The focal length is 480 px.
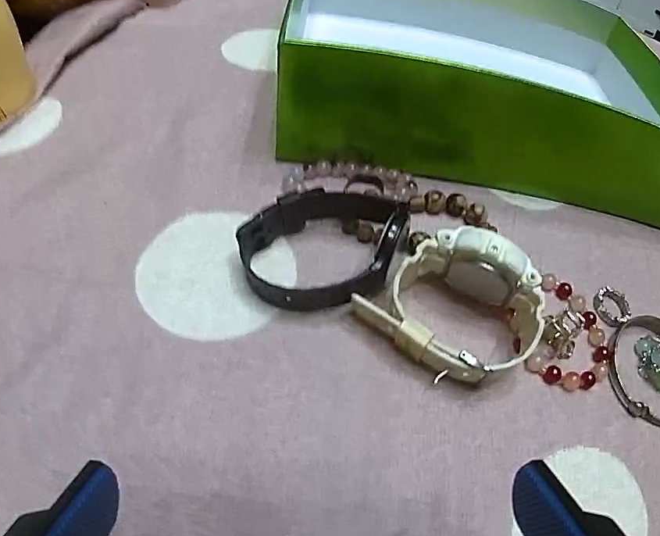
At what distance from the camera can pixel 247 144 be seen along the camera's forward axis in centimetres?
26.2

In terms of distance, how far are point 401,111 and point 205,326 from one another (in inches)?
5.37

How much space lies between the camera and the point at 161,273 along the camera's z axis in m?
0.205

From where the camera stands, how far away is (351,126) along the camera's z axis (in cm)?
23.5

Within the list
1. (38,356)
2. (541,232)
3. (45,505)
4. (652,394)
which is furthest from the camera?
(541,232)

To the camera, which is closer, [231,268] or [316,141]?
[231,268]

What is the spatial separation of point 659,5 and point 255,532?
92.83 inches

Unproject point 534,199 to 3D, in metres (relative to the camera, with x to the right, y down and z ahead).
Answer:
(0.120, -0.042, 0.263)

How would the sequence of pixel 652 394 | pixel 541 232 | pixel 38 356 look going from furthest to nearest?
pixel 541 232
pixel 652 394
pixel 38 356

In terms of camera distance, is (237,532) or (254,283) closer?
(237,532)

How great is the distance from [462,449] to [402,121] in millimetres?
155

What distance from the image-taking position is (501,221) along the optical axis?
0.819 ft

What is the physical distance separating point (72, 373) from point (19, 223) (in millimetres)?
99

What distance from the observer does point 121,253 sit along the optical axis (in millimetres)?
210

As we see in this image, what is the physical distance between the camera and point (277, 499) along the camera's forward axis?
154mm

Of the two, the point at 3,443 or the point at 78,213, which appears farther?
the point at 78,213

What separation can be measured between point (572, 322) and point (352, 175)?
134 millimetres

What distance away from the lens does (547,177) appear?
0.820 ft

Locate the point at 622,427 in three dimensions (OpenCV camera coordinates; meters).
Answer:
(0.137, 0.069, 0.184)

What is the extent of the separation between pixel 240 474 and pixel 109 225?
13.7cm

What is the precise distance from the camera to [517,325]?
0.658 feet

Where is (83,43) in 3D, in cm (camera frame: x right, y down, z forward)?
(-19.0, -18.4, 31.5)

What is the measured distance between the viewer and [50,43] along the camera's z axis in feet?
1.004
